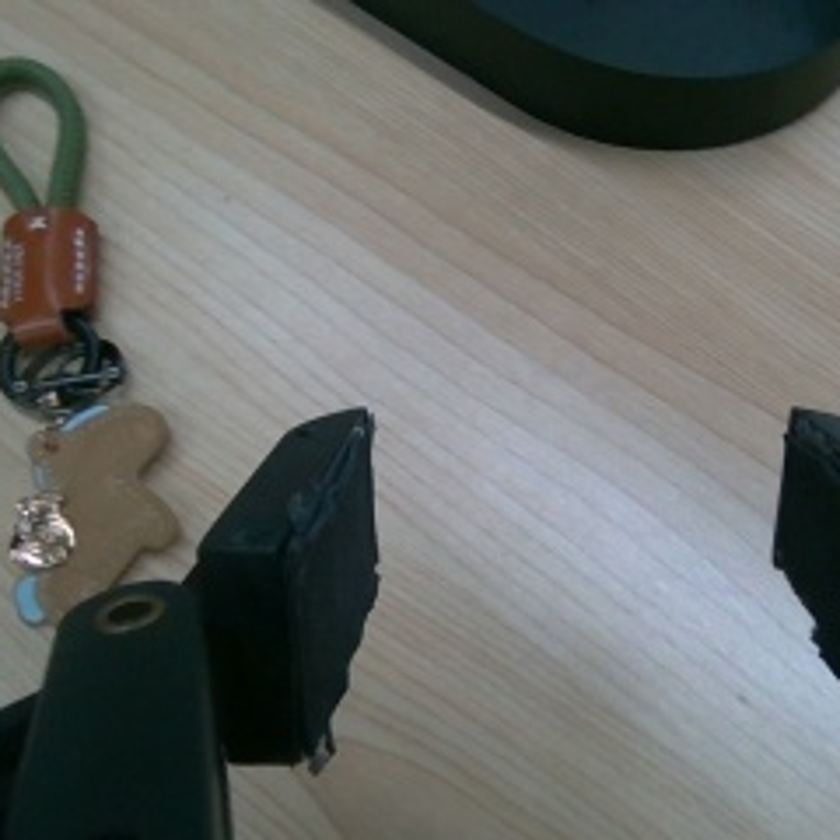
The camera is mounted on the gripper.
Q1. Bucketing x into two bins where bin 0 is the left half, which does the keychain fall in, column 1 or column 0?
A1. Column 0

Q2. Which side of the image centre has room free of the tan leather charm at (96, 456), left or right?
A2. Right

Q3. In a list sorted by increasing x-coordinate, would an object exactly at the image centre come before or after the orange tag at (47, 250)?
A3. After

